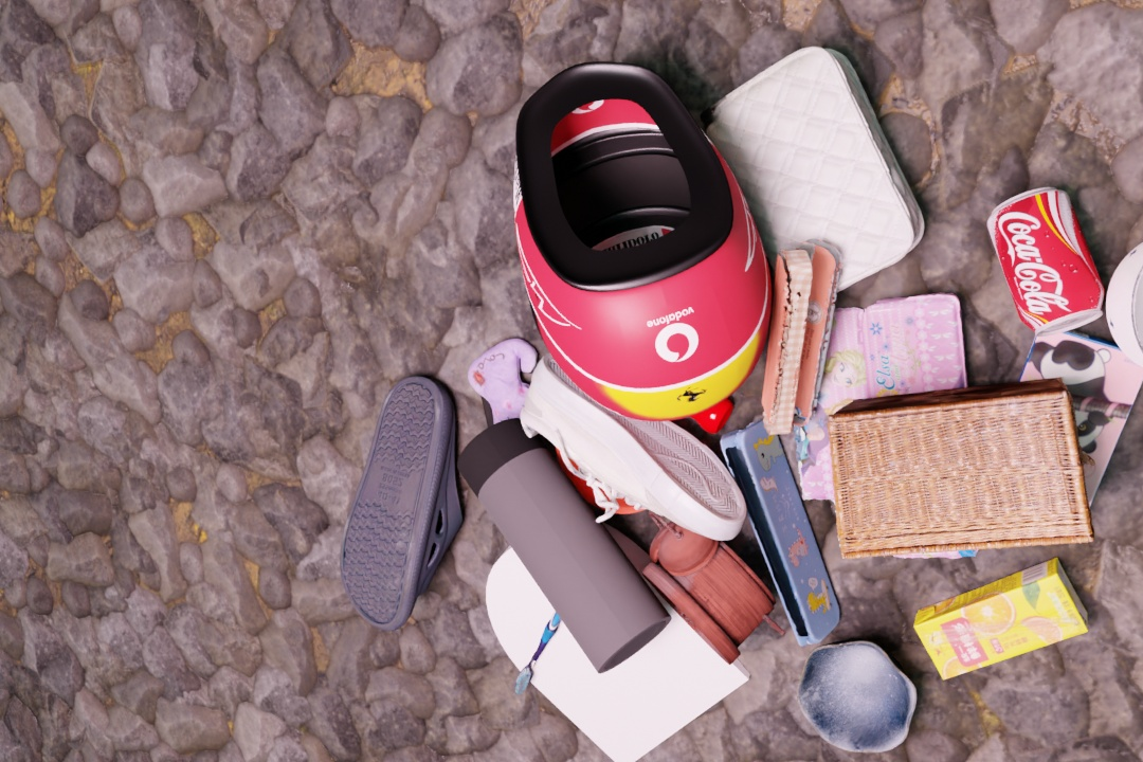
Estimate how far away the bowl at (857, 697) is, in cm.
90.1
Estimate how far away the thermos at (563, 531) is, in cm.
91.3
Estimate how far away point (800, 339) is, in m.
0.799
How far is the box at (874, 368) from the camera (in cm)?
86.0
